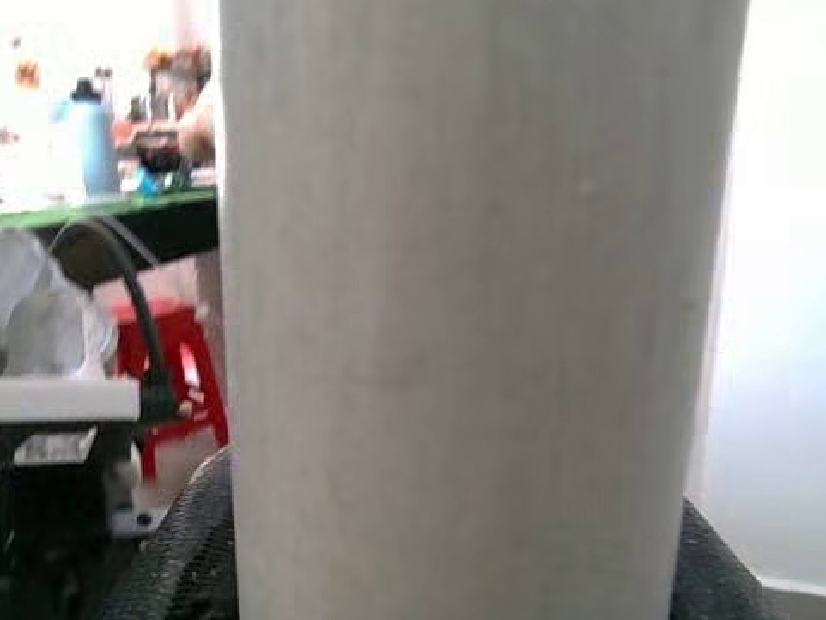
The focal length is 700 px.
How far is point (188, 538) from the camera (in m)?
0.067
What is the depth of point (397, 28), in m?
0.044
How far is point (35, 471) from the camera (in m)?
0.227
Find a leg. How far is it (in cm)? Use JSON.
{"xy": [479, 361], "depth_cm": 4.9}
